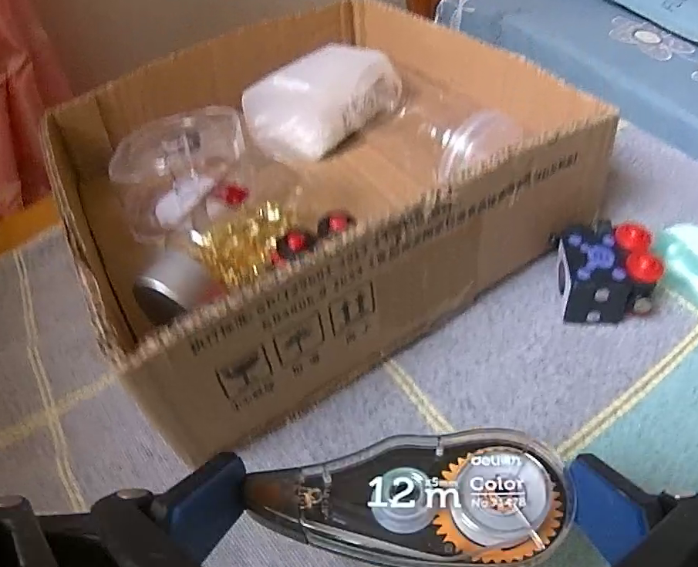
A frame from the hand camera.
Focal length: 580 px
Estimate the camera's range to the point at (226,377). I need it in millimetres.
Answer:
204 mm.
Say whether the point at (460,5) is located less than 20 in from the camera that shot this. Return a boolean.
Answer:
False
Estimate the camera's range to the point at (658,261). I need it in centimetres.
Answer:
25.1 cm.
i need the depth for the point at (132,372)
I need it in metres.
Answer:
0.175 m.
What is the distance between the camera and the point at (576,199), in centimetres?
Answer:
27.5 cm.
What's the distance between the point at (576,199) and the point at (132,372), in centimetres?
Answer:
22.3 cm.
